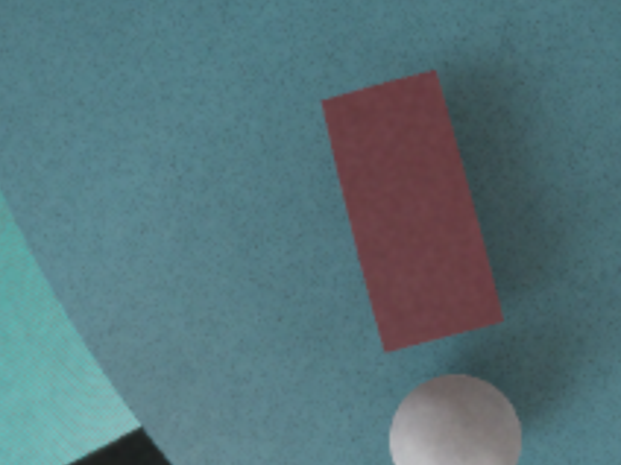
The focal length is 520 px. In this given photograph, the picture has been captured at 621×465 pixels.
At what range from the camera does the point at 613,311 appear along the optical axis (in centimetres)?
21.9

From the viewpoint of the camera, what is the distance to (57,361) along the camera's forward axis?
1.065 metres

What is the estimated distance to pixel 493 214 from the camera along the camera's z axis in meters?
0.239

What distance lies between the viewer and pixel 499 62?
245 mm

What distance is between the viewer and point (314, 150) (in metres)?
0.265

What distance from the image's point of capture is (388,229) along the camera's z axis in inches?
8.46

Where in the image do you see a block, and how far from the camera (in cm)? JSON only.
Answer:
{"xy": [411, 212], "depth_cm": 21.3}

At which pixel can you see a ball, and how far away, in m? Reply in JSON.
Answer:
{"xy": [455, 440], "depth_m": 0.180}

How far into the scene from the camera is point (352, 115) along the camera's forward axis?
0.733 feet
